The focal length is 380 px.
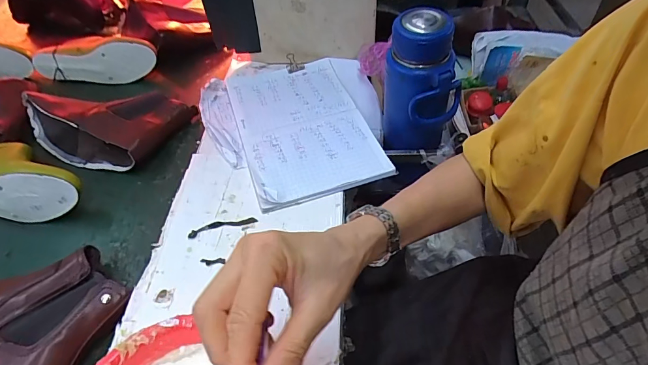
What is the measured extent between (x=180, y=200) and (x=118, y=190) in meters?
0.140

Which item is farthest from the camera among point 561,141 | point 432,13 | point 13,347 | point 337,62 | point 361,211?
point 337,62

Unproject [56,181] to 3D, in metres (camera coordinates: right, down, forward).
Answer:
(-0.372, -0.002, 0.542)

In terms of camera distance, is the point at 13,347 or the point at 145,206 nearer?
the point at 13,347

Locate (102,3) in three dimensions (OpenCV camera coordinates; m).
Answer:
(-0.542, -0.440, 0.941)

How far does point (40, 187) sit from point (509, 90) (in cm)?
77.6

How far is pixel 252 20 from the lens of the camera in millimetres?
732

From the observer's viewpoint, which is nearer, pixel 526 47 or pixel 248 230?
pixel 248 230

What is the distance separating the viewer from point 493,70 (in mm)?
696

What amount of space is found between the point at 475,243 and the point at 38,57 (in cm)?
94.7

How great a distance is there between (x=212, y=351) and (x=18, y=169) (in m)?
0.505

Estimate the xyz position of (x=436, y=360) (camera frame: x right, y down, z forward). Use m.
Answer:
(0.128, 0.202, 0.431)

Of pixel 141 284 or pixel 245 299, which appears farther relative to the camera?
pixel 141 284

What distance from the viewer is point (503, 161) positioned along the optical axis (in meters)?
0.344

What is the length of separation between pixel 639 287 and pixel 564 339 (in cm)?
6.9

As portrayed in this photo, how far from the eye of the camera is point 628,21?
0.695 feet

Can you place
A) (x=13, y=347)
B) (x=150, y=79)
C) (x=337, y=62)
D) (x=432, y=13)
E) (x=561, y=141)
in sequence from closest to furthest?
(x=561, y=141) < (x=13, y=347) < (x=432, y=13) < (x=337, y=62) < (x=150, y=79)

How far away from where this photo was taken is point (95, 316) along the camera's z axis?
17.43 inches

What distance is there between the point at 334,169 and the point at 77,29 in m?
0.886

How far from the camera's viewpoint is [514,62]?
66.6 centimetres

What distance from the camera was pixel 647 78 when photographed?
20.0 cm

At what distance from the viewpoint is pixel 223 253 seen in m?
0.494

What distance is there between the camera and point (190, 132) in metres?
0.700
